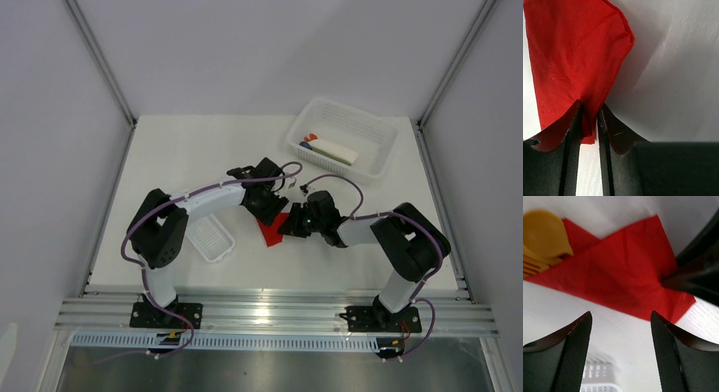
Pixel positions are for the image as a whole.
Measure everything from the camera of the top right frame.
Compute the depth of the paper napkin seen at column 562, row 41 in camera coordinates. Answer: 6.1in
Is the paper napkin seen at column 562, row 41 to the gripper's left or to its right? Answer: left
